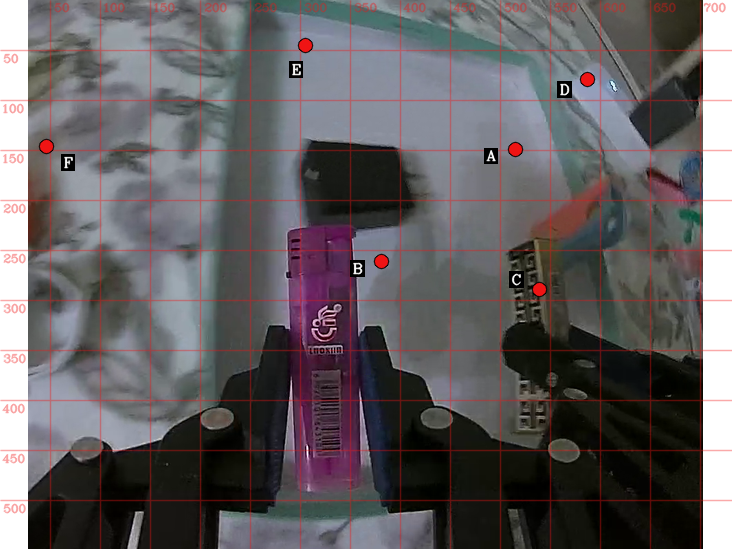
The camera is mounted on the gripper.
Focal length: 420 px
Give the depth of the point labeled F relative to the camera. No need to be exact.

That's 18 cm.

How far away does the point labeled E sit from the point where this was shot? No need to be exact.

About 25 cm.

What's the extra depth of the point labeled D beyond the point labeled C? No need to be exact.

About 18 cm.

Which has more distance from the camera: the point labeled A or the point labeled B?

Looks like the point labeled A.

